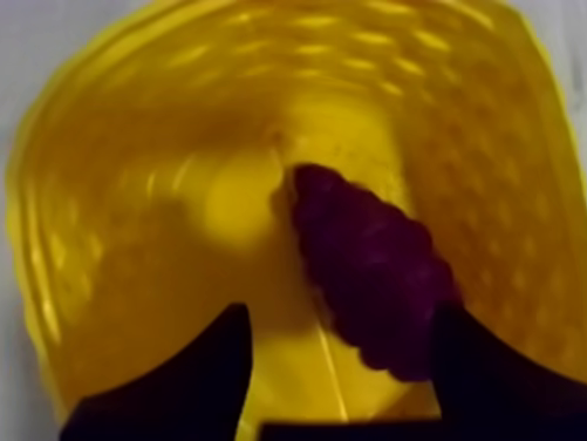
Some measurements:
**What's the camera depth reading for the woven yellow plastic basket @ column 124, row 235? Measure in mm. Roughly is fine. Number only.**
201

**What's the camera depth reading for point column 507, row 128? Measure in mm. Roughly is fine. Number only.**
152

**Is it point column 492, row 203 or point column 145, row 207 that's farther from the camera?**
point column 145, row 207

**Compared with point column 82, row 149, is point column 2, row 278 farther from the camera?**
Yes

